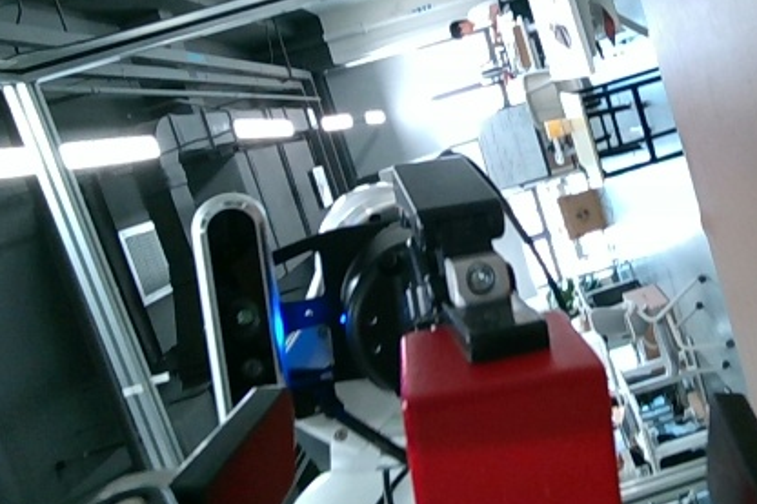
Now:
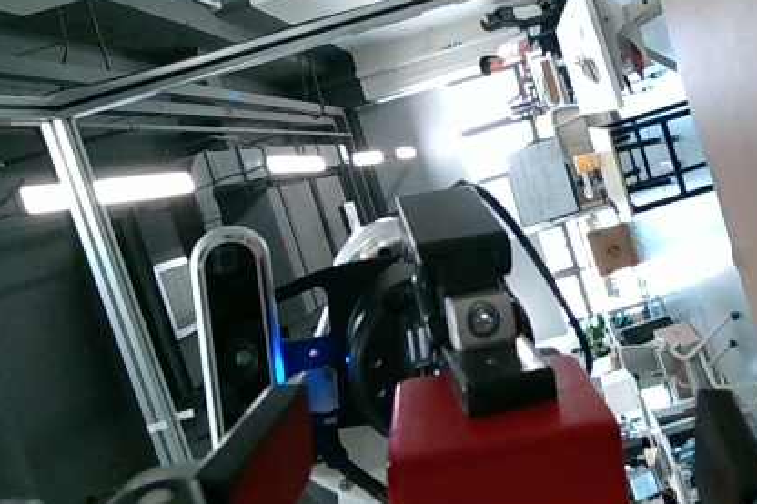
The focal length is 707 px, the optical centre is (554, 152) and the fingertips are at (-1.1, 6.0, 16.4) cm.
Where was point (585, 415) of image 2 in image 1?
[575, 361]
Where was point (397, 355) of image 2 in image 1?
[393, 313]
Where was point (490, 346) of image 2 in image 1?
[487, 302]
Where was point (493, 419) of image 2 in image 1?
[493, 365]
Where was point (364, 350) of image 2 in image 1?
[361, 309]
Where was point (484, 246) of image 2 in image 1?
[479, 212]
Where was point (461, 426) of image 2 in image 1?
[465, 371]
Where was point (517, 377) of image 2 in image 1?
[513, 329]
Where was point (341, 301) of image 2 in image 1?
[335, 264]
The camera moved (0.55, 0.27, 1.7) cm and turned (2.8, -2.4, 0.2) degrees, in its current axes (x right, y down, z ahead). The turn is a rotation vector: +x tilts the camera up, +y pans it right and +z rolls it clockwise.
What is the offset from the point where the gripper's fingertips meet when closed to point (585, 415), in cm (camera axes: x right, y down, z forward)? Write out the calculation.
Match in image 1: (575, 361)
Lens distortion: small
Without the rotation = (575, 361) rotated by (-2.8, 2.4, -0.2) degrees = (606, 400)
Disparity in x = 606 - 585 = 21 px
Pixels from centre = 606 - 554 = 52 px
Depth = (focal length * move right - pixels from centre * move ahead) / disparity = (707 * 0.55 - 52 * 1.7) / 21 = (388.85 - 88.4) / 21 = 300.45 / 21 = 14.3 cm
Right of the camera = (x - centre x) * depth / focal length = (585 - 554) * 14.3 / 707 = 0.6 cm
Down from the camera = (y - centre y) * depth / focal length = (415 - 152) * 14.3 / 707 = 5.3 cm
From the fingertips = (right, down, depth) - fingertips = (0.6, 5.3, 14.3) - (-1.1, 6.0, 16.4) = (1.7, -0.7, -2.1) cm
Would the fingertips close on that exact spot? yes
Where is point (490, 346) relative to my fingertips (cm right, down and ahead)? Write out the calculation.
Match in image 1: (487, 302)
Lens distortion: small
Without the rotation = (487, 302) rotated by (-2.8, 2.4, -0.2) degrees = (517, 338)
Disparity in x = 517 - 490 = 27 px
Pixels from centre = 517 - 554 = -37 px
Depth = (focal length * move right - pixels from centre * move ahead) / disparity = (707 * 0.55 - (-37) * 1.7) / 27 = (388.85 - (-62.9)) / 27 = 451.75 / 27 = 16.7 cm
Right of the camera = (x - centre x) * depth / focal length = (490 - 554) * 16.7 / 707 = -1.5 cm
Down from the camera = (y - centre y) * depth / focal length = (346 - 152) * 16.7 / 707 = 4.6 cm
From the fingertips = (right, down, depth) - fingertips = (-1.5, 4.6, 16.7) - (-1.1, 6.0, 16.4) = (-0.4, -1.4, 0.3) cm
Would the fingertips close on that exact spot? maybe
